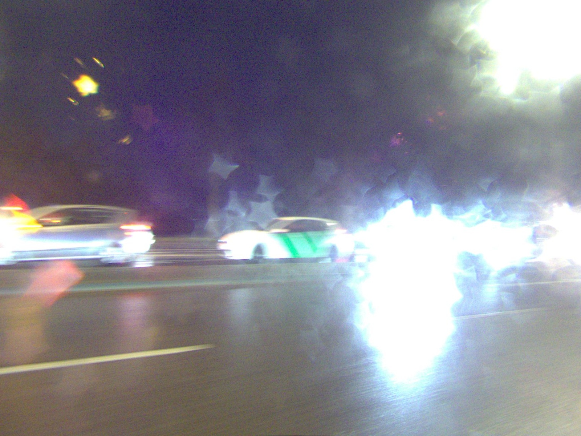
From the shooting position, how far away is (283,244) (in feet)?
36.0

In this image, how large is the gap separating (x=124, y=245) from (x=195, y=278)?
11.0ft

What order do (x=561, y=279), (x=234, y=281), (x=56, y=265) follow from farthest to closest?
(x=561, y=279) > (x=56, y=265) > (x=234, y=281)

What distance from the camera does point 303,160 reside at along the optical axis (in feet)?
124

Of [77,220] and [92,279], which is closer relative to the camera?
[92,279]

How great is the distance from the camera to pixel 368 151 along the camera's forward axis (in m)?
27.9

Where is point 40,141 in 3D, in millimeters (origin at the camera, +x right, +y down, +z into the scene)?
(-23881, -6980, 34522)

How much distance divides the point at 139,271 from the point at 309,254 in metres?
5.36

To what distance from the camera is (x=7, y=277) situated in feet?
21.6

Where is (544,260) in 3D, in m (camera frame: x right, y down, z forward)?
(8.87, 1.43, 12.33)

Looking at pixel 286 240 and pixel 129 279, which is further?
pixel 286 240

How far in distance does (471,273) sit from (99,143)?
34.3 m

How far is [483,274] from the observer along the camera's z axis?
9.59 meters

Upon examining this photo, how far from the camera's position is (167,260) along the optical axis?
10339 millimetres

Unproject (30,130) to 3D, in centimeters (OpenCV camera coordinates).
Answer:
(-2513, -812, 3502)

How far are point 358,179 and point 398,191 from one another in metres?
10.9

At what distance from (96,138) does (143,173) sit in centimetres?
1528

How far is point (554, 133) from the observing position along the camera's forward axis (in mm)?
13367

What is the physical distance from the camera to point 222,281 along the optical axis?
24.9 ft

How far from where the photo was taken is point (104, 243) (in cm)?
948

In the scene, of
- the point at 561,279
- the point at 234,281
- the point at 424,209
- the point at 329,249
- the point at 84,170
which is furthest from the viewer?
the point at 424,209

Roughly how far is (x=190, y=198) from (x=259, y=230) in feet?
84.5

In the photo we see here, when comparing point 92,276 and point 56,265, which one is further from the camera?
point 56,265
